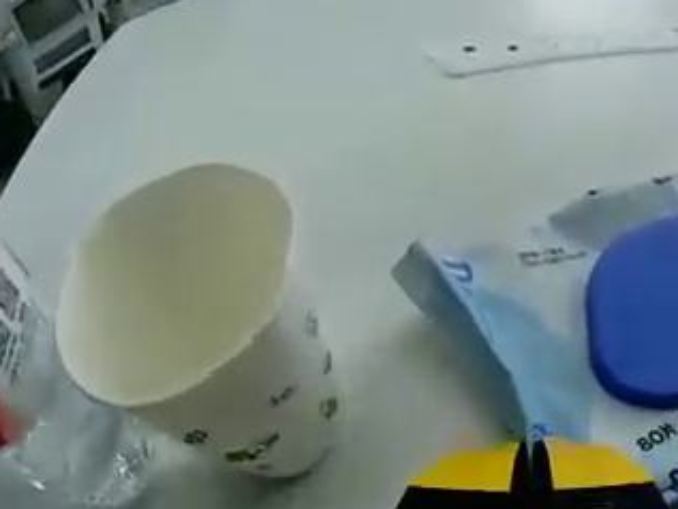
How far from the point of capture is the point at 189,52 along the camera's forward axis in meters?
0.454

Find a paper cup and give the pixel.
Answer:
(204,324)

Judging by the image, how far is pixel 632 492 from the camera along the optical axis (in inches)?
2.68

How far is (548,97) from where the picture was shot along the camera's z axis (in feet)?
0.828

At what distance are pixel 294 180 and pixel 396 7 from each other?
277mm

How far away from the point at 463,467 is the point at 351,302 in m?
0.095

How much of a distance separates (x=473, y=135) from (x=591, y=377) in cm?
15.8

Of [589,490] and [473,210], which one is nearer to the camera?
[589,490]

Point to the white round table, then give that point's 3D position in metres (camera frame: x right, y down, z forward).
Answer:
(430, 150), at (0.048, -0.056, 0.237)

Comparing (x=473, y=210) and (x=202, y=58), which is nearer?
(x=473, y=210)

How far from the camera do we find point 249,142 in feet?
0.932

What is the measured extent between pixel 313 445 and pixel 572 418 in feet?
0.260

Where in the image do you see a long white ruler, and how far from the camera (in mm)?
(567, 50), 297 mm

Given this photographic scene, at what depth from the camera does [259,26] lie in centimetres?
45.3

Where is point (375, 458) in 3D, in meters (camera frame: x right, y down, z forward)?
(0.008, 0.066, 0.139)

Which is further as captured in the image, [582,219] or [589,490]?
[582,219]

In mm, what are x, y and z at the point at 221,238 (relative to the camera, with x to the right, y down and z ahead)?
(-33, -4, 123)

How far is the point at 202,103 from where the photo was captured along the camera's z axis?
0.346m

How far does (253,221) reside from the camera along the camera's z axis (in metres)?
0.115

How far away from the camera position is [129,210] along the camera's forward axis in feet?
0.412
